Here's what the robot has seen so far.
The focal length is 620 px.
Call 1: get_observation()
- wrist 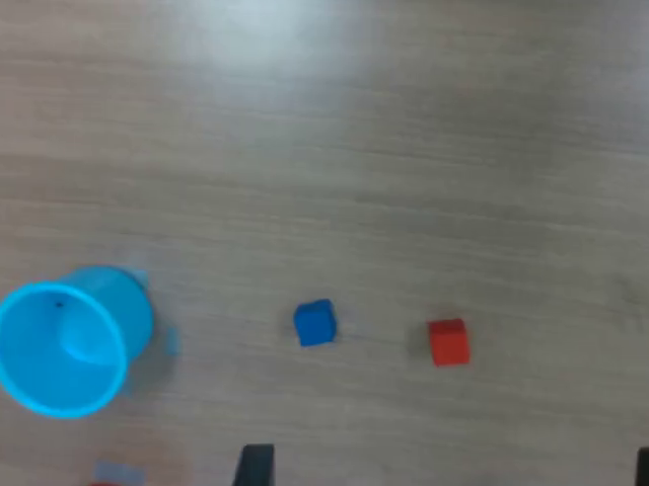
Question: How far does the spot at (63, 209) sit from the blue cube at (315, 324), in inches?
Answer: 8.5 inches

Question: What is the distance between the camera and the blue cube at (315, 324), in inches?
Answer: 17.9 inches

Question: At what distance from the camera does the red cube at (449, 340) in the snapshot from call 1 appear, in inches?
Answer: 17.6 inches

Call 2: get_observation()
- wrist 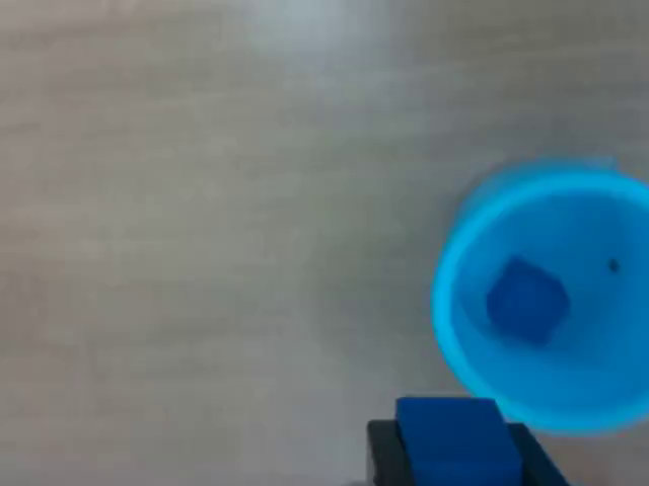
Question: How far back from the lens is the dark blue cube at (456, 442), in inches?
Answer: 5.6 inches

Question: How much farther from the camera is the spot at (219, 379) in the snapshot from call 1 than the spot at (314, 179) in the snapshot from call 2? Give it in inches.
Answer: 7.8 inches

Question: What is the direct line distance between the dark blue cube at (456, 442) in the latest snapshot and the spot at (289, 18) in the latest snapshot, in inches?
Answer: 8.3 inches

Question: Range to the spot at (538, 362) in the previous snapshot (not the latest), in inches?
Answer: 18.6 inches

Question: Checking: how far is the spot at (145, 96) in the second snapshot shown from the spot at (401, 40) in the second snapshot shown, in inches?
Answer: 5.0 inches

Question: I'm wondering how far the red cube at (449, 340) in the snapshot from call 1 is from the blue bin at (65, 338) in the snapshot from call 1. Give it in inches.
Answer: 11.9 inches

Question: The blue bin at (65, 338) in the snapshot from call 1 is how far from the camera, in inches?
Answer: 19.7 inches

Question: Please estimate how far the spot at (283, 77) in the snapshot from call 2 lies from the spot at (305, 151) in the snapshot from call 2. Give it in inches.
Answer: 1.4 inches

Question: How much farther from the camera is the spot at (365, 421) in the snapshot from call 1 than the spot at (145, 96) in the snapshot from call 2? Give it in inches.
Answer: 7.6 inches

